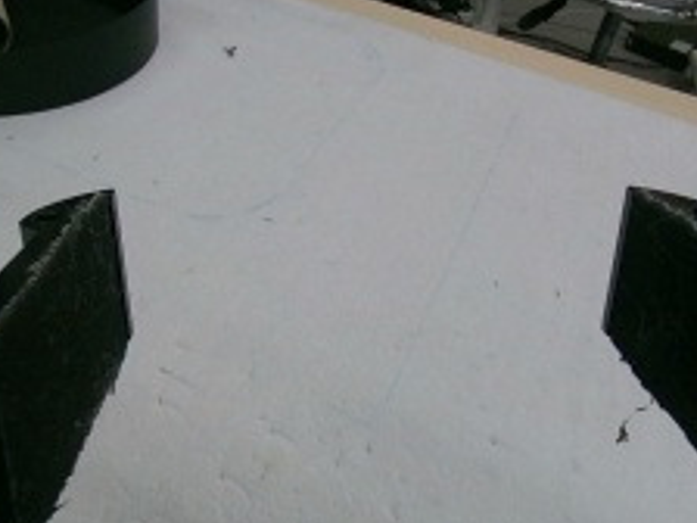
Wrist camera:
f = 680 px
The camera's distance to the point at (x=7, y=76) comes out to 272 millimetres.
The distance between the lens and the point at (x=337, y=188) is 278 millimetres.
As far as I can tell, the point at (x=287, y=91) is 327 millimetres from the camera.
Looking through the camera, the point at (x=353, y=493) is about 182 millimetres away.
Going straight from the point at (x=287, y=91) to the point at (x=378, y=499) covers 210 millimetres.
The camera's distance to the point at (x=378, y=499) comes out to 182 millimetres.
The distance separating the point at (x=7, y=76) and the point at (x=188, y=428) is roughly 177 millimetres.
